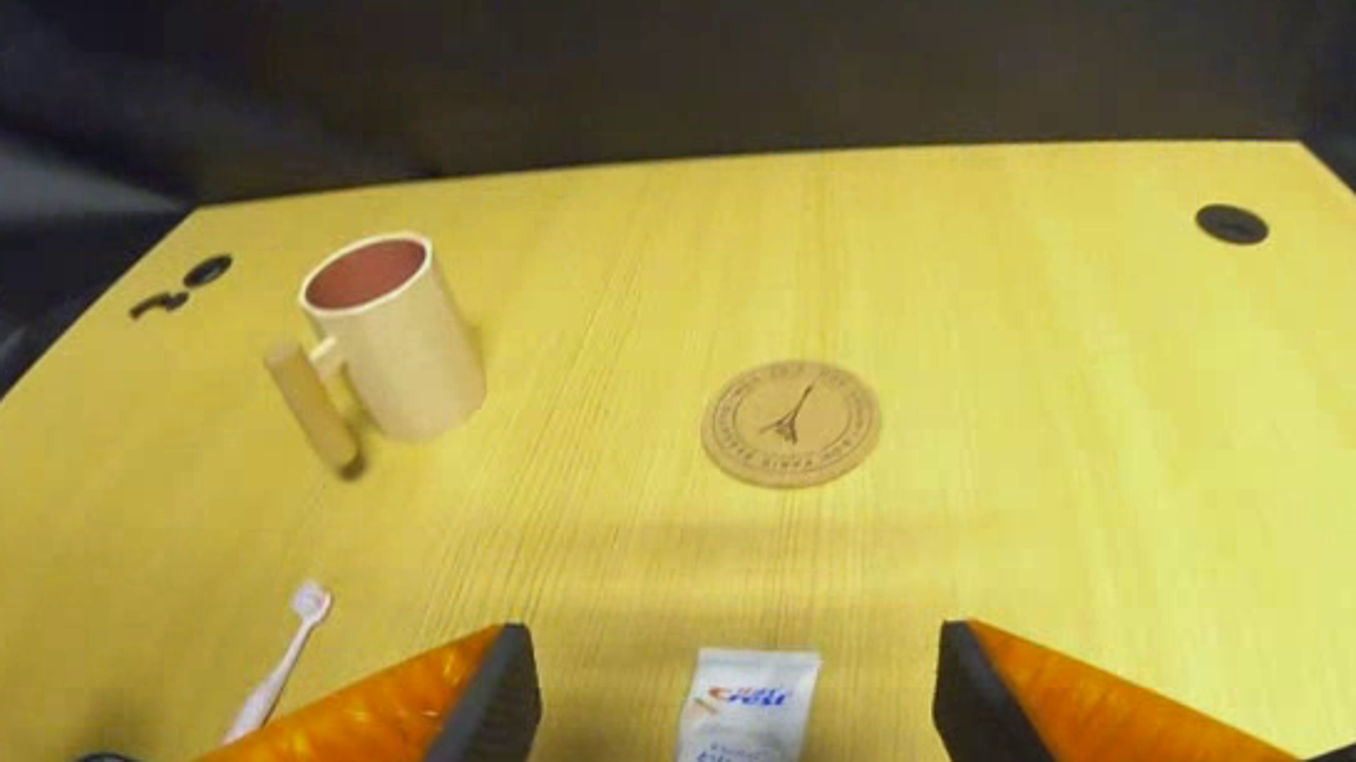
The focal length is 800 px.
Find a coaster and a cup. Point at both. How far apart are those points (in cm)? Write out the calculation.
Coaster: pixel (791, 423), depth: about 39.3 cm
Cup: pixel (393, 336), depth: about 37.9 cm
Offset in the image plane: about 20.6 cm
Depth offset = 39.3 - 37.9 = 1.4 cm
Straight-line distance = sqrt(offset in the image plane^2 + depth offset^2) = sqrt(20.6^2 + 1.4^2) = 20.6 cm
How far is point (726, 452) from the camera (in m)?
0.380
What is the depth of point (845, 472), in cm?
36.1
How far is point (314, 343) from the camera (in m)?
0.501
